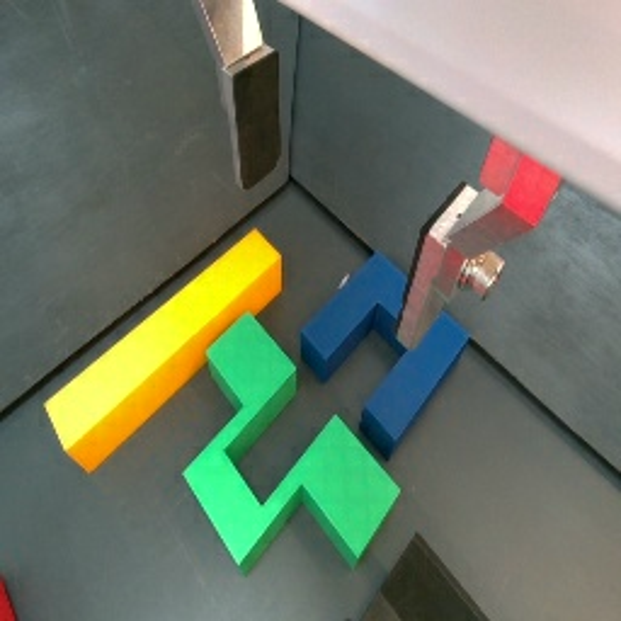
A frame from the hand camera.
Pick the nearer of the spot at (52,486) and the spot at (399,219). The spot at (52,486)
What's the depth of the spot at (299,498) in this frame? [centimeters] About 26.8 cm
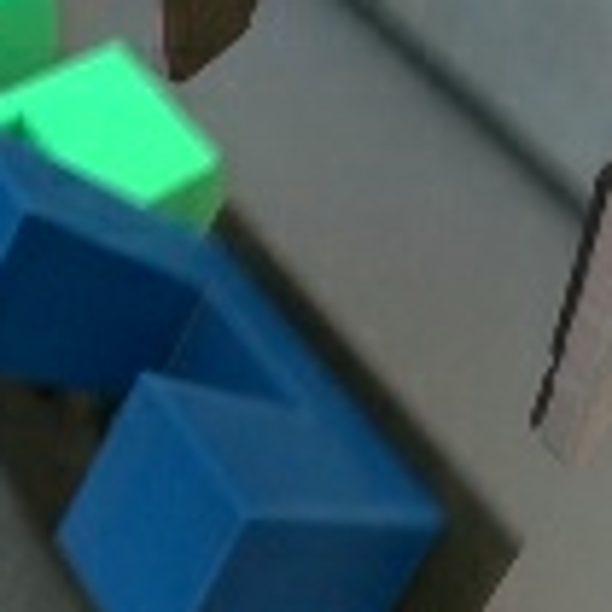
Pick the nearer of the spot at (201,568) and the spot at (469,218). The spot at (201,568)
What's the depth of the spot at (107,399) in this frame? [centimeters] About 25.7 cm
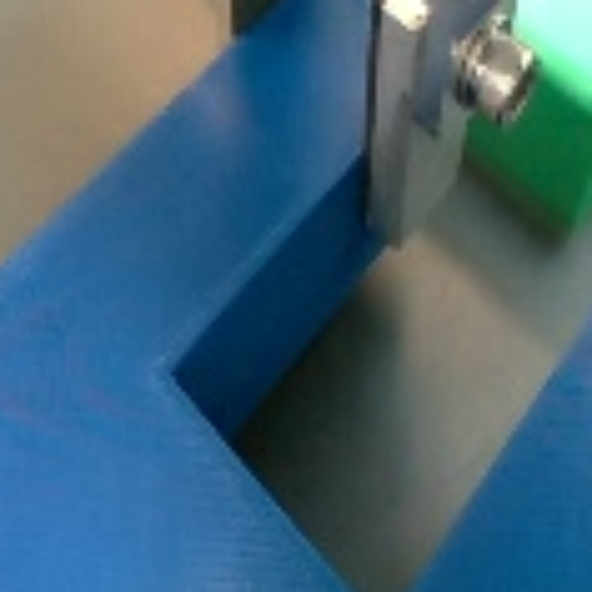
Pick the nearer of the spot at (132,418) and the spot at (378,564). The spot at (132,418)
What's the depth of the spot at (519,489) in this frame? [centimeters] About 11.4 cm
